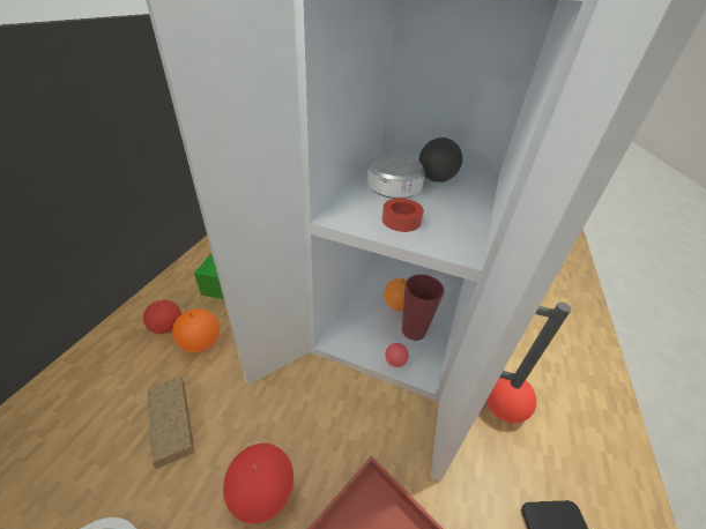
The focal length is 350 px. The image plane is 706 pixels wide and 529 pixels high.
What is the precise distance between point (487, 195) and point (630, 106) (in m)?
0.368

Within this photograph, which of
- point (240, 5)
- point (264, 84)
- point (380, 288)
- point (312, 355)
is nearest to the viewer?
point (240, 5)

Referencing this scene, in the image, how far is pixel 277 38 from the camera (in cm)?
30.9

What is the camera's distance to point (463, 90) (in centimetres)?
54.2

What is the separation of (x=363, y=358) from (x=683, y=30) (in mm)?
540

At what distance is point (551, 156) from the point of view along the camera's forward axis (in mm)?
254

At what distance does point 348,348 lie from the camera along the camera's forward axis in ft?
2.020

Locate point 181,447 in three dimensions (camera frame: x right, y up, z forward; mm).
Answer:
(-229, -246, 475)

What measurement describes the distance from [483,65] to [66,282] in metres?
0.846

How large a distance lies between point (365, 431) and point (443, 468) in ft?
0.401

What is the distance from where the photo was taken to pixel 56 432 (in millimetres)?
504

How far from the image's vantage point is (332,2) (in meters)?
0.342

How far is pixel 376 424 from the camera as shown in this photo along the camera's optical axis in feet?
1.745

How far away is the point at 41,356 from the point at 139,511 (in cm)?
43.8

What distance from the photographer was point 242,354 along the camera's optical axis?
51.8cm

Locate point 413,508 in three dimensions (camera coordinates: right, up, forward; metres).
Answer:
(0.077, -0.311, 0.446)

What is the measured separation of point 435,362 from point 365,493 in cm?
23.1

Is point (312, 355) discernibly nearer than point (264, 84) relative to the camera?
No

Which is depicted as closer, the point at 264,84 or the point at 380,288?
the point at 264,84

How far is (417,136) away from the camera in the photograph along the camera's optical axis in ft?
2.010

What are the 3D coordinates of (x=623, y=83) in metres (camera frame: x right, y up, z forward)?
(0.132, 0.088, 0.167)

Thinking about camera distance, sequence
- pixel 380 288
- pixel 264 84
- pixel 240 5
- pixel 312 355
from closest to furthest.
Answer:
pixel 240 5
pixel 264 84
pixel 312 355
pixel 380 288
